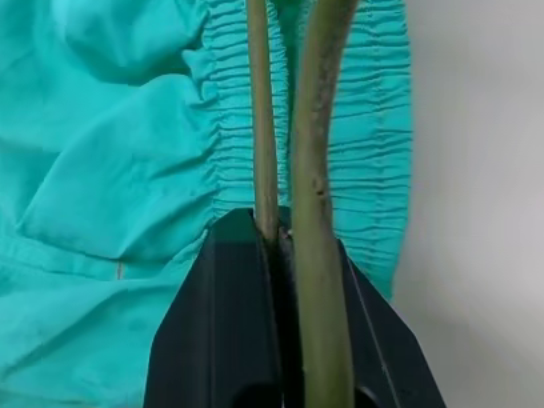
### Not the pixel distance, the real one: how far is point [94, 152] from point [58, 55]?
around 2.2 in

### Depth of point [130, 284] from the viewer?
around 5.5 in

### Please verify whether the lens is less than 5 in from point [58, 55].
nope

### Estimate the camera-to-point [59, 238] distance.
around 5.9 in

